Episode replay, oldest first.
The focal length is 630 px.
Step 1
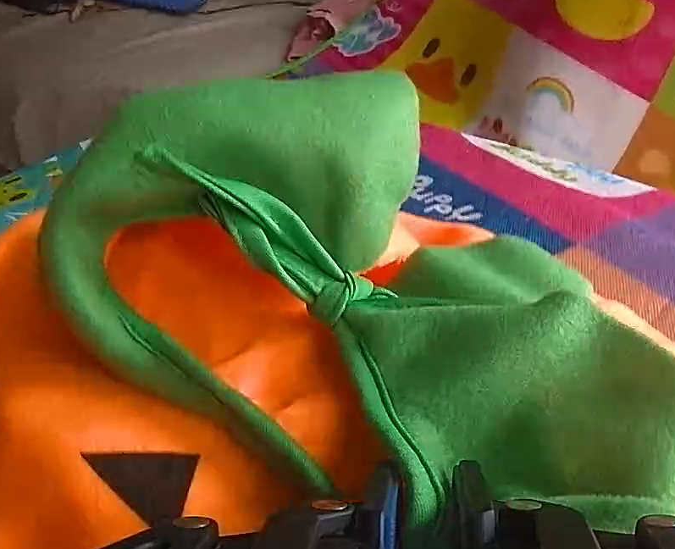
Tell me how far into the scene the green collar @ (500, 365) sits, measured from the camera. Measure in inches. 5.9
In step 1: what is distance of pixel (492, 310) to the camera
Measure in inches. 6.2
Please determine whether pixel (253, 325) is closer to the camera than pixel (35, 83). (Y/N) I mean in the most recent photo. Y
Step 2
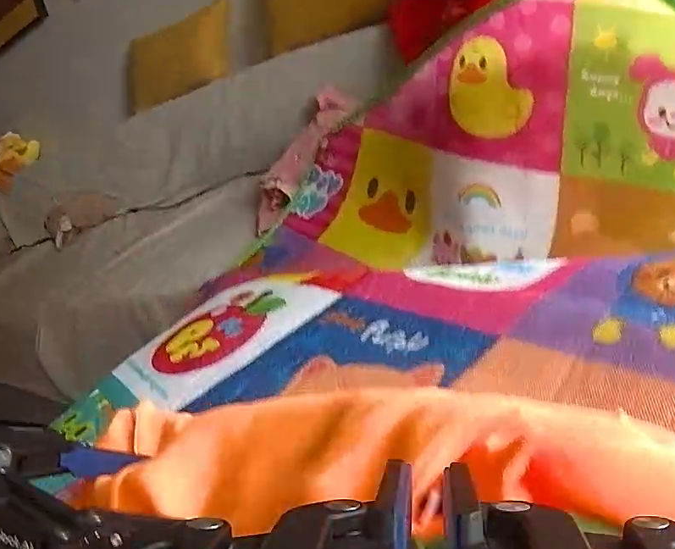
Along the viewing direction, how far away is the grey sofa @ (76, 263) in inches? 59.3
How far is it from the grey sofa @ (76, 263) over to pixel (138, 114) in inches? 22.3
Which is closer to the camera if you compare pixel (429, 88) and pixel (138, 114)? pixel (429, 88)
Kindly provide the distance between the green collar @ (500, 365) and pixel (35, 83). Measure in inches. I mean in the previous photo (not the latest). 50.9
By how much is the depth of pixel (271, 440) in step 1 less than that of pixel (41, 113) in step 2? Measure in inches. 82.1
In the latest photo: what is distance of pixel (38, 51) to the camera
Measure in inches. 82.9
